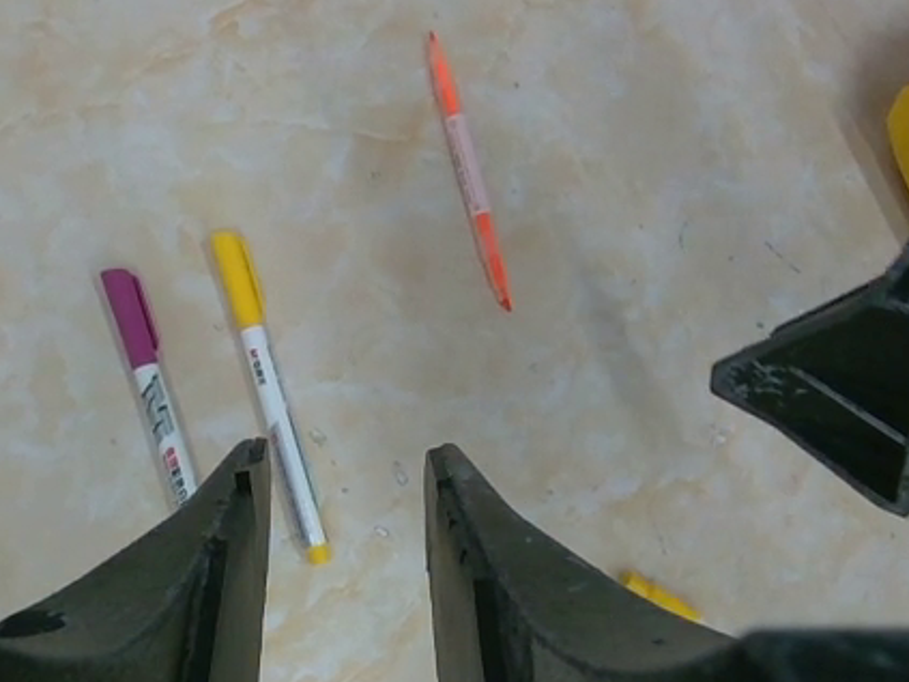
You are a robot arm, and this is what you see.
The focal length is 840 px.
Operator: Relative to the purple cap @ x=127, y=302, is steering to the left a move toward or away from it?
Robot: toward
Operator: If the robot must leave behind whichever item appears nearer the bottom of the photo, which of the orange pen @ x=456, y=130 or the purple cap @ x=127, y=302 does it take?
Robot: the orange pen
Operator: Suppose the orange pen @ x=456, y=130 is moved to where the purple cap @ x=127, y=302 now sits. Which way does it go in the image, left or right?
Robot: left
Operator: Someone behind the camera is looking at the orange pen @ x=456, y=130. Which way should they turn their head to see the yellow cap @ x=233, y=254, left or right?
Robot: left
